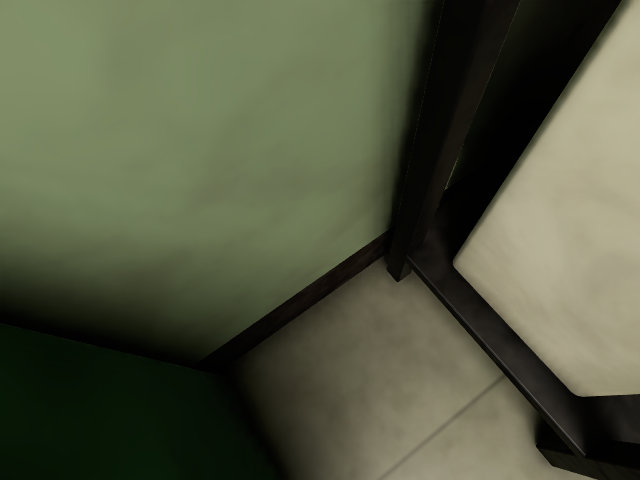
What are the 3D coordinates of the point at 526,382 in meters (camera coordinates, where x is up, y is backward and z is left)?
(-0.161, -0.419, -0.233)

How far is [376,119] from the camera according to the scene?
30.0 centimetres

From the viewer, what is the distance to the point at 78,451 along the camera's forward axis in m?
0.200

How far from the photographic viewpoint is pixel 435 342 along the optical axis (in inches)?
22.03

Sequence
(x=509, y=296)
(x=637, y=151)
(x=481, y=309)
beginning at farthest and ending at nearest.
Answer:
(x=481, y=309), (x=509, y=296), (x=637, y=151)

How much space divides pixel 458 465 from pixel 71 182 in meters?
0.545

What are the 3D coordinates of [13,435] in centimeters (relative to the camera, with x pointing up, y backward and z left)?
(-8.9, -17.0, 14.0)

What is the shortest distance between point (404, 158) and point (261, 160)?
0.186 metres

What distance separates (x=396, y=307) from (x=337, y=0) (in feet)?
1.540

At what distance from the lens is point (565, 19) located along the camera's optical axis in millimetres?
365

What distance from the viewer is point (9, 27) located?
12.5cm

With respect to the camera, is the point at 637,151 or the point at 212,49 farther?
the point at 637,151

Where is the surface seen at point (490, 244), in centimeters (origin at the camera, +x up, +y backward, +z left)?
(-0.5, -37.3, -17.1)

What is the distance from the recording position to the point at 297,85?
22.1cm

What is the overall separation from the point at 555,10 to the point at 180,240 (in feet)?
1.263

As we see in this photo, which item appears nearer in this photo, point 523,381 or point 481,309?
point 523,381

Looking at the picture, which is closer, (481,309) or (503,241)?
(503,241)

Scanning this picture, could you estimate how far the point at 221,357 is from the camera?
52.2cm

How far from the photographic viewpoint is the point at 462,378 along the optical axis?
1.759ft

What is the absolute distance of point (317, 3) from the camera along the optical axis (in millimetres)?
188

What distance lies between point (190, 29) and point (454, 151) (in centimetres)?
22.5

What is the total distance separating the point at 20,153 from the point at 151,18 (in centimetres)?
7.9

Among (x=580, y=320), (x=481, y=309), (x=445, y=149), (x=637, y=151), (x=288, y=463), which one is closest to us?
(x=637, y=151)
